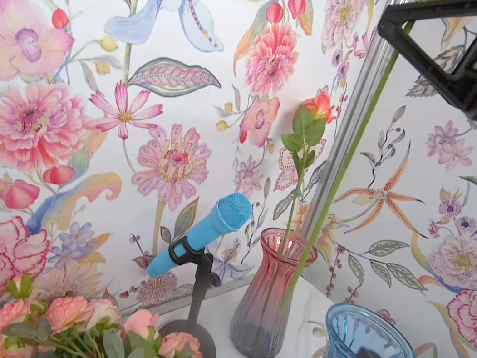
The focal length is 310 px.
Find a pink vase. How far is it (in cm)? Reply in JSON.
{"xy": [257, 327], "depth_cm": 53.9}
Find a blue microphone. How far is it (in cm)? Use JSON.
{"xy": [230, 213], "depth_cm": 41.5}
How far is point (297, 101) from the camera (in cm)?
64.3
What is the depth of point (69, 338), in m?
0.407
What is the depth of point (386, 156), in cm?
72.8
